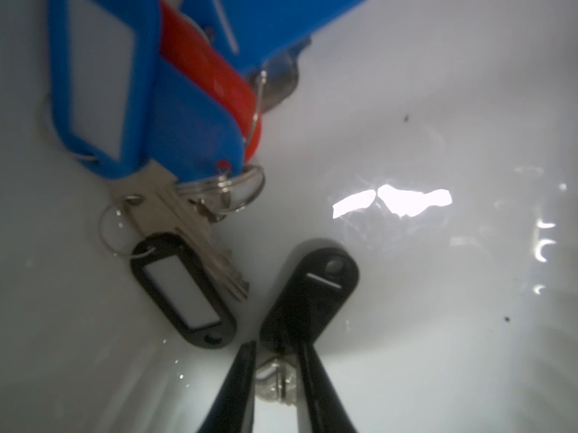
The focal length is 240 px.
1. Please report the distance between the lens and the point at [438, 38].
2.3 in
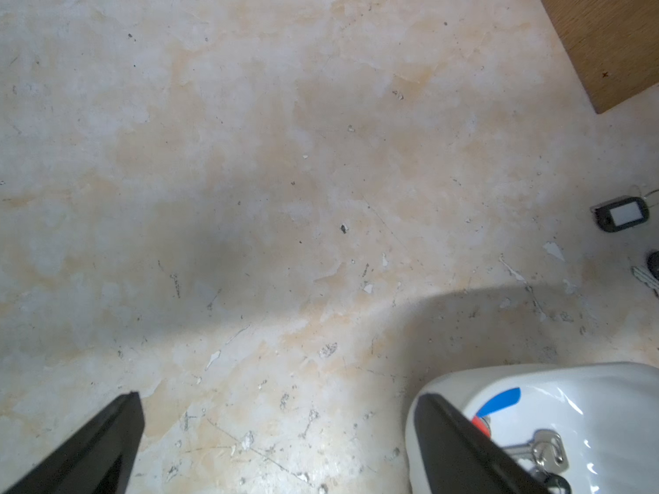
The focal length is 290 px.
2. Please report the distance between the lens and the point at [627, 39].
10.9 in
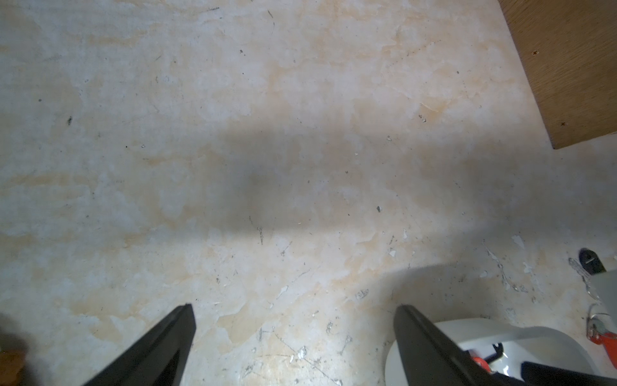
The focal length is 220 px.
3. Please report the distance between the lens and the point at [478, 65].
11.5 in
